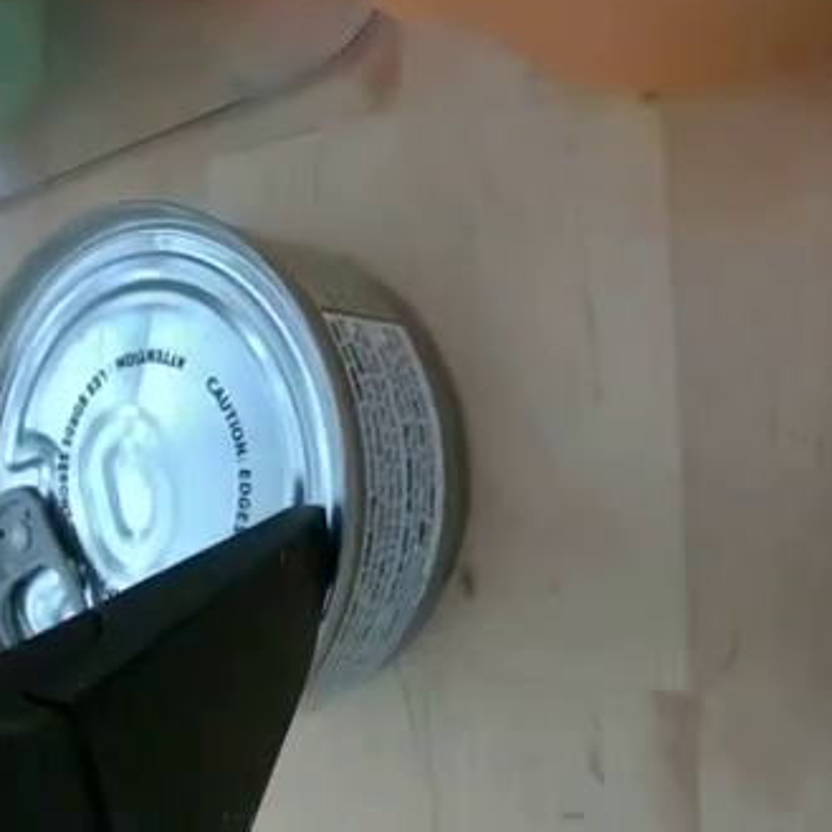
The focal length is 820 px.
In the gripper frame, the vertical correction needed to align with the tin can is 0.6 cm up.
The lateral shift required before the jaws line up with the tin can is 5.6 cm to the left.
